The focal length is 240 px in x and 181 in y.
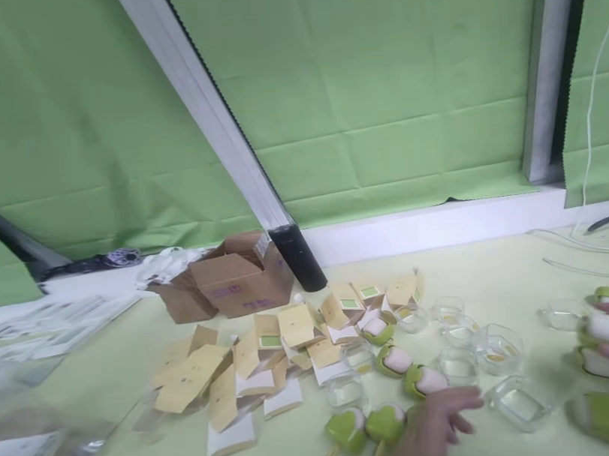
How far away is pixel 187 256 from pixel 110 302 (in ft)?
1.59

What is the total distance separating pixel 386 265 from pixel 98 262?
836 mm

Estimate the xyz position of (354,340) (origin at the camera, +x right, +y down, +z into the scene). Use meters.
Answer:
(0.083, 0.250, 0.387)

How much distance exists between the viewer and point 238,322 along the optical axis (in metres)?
0.60

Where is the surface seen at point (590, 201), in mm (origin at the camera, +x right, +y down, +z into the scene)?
(730, -96, 461)

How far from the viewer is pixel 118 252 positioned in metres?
0.85

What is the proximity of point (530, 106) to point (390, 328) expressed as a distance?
73.1 cm

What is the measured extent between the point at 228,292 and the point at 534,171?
0.86 m

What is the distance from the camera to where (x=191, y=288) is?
2.053ft

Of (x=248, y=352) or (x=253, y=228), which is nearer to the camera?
(x=248, y=352)

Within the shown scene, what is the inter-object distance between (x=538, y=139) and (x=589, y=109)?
0.11 meters

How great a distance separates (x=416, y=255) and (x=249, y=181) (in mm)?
525

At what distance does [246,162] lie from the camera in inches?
26.13

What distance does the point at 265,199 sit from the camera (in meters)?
0.71

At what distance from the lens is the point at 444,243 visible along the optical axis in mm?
620

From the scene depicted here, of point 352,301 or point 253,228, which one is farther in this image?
point 253,228

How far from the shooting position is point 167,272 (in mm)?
666

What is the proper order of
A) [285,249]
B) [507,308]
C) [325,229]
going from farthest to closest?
[325,229], [285,249], [507,308]

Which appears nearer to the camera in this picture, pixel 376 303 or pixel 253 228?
pixel 376 303

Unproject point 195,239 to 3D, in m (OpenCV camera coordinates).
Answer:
(-0.351, 0.054, 0.938)

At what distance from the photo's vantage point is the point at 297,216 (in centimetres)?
77.4

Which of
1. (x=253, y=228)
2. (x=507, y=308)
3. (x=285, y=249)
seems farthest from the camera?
(x=253, y=228)

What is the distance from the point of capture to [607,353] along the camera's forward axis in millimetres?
145
